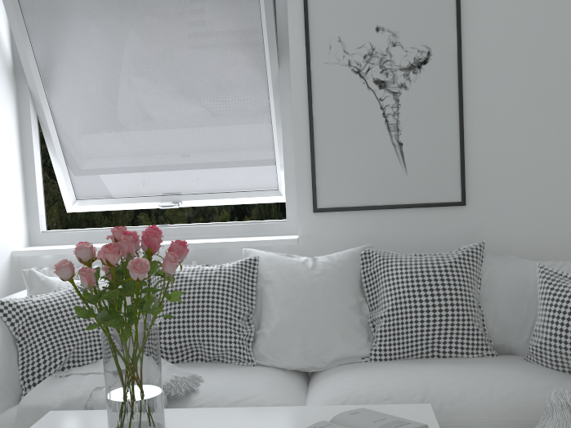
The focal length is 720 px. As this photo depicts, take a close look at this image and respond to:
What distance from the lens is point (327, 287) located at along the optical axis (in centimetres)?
303

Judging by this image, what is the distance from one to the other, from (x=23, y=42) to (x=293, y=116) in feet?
4.58

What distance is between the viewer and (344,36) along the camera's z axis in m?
3.44

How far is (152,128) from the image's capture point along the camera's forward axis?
12.7ft

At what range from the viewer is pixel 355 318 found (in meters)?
2.98

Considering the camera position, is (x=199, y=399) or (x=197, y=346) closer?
(x=199, y=399)

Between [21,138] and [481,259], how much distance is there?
237cm

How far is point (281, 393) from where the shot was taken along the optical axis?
2.67 m

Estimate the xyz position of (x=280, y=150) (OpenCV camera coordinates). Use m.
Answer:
(-0.03, -0.34, 3.87)

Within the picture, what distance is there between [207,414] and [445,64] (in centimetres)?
204

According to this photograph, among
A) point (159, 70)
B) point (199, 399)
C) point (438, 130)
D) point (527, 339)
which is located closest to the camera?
point (199, 399)

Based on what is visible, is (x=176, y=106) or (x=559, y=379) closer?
(x=559, y=379)

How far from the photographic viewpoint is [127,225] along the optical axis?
317 inches

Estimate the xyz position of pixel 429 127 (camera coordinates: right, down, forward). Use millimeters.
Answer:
(675, -404, 3440)

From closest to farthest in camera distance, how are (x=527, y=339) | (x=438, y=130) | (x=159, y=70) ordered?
(x=527, y=339) < (x=438, y=130) < (x=159, y=70)

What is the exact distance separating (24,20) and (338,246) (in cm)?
190

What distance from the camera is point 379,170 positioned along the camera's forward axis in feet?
11.4

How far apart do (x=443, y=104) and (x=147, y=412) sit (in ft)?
6.93

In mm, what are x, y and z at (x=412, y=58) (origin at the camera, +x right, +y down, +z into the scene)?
(590, -725, 3428)

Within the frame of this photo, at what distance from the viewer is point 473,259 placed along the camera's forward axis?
3045mm

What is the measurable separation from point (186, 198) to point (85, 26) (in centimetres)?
106

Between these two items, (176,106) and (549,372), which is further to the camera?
(176,106)

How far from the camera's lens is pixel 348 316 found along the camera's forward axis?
2977 mm
